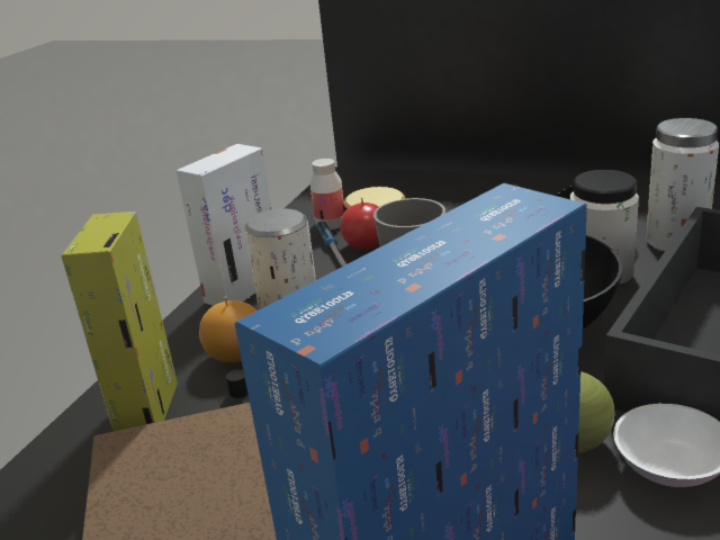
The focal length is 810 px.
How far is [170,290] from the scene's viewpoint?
245.3 centimetres

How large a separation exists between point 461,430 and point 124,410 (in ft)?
1.380

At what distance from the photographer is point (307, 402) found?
1.101 feet

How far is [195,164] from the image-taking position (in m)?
0.899

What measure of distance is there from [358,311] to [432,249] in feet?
0.216

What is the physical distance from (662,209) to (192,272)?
1.832 meters

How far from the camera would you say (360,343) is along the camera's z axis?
1.086ft

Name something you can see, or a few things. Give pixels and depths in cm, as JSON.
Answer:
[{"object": "jar", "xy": [680, 176], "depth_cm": 90.7}, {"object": "bowl", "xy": [674, 444], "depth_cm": 65.7}, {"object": "box", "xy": [122, 318], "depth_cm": 68.9}, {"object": "screwdriver", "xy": [330, 241], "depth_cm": 105.3}]

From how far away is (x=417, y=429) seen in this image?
0.377 m

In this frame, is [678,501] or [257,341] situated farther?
[678,501]

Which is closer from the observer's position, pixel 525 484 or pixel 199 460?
pixel 525 484

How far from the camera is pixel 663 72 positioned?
3.759 feet

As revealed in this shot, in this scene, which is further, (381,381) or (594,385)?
(594,385)

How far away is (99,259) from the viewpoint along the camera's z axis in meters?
0.664

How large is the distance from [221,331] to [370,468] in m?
0.472

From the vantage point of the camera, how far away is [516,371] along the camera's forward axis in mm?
427

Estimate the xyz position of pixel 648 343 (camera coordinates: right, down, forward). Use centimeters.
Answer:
(24.1, 6.2, 66.7)

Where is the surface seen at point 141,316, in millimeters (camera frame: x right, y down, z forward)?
(-192, 41, 725)
